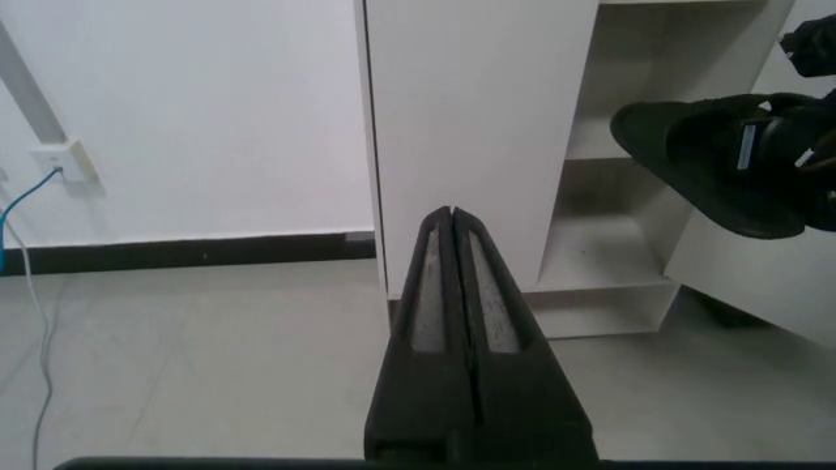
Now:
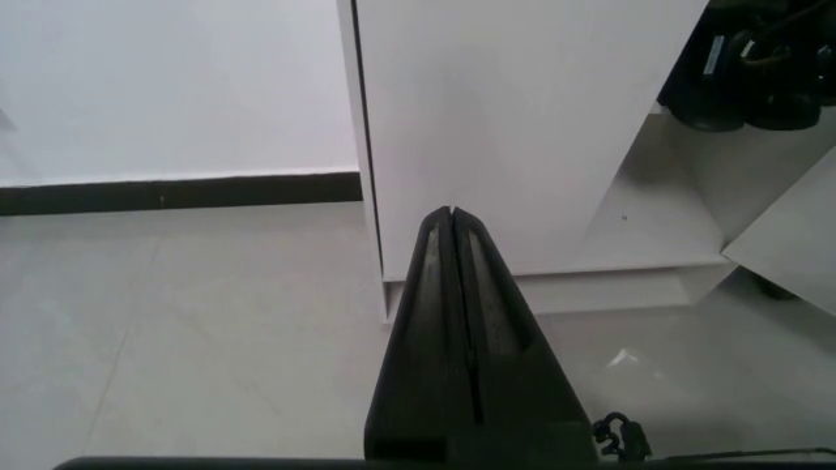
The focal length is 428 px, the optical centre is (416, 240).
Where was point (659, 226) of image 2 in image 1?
[610, 258]
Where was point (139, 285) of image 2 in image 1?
[181, 323]
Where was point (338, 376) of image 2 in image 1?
[349, 393]
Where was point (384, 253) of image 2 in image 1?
[389, 275]
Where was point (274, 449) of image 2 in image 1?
[292, 453]
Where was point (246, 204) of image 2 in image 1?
[274, 260]
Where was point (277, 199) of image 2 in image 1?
[300, 255]
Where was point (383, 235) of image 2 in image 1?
[388, 254]
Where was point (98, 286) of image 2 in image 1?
[147, 324]
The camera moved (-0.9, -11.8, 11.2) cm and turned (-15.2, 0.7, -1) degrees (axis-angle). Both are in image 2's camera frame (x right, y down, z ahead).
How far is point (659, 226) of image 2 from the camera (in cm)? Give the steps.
Same point in image 1: (610, 258)
Lens distortion: small
Without the rotation = (610, 258) rotated by (15.2, -0.7, 1) degrees = (609, 147)
Disparity in y = 147 - 226 = -79 px
Pixels from centre = 147 - 240 = -93 px
Depth = (focal length × move down - pixels from centre × move ahead) / disparity = (428 × (-11.8) - (-93) × 11.2) / (-79) = (-5050.4 - (-1041.6)) / (-79) = -4008.8 / (-79) = 50.7 cm
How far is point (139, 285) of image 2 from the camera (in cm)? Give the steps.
Same point in image 1: (181, 323)
Lens distortion: small
Without the rotation = (181, 323) rotated by (15.2, -0.7, 1) degrees = (177, 204)
Disparity in y = 204 - 285 = -81 px
Pixels from centre = 204 - 240 = -36 px
Depth = (focal length × move down - pixels from centre × move ahead) / disparity = (428 × (-11.8) - (-36) × 11.2) / (-81) = (-5050.4 - (-403.2)) / (-81) = -4647.2 / (-81) = 57.4 cm
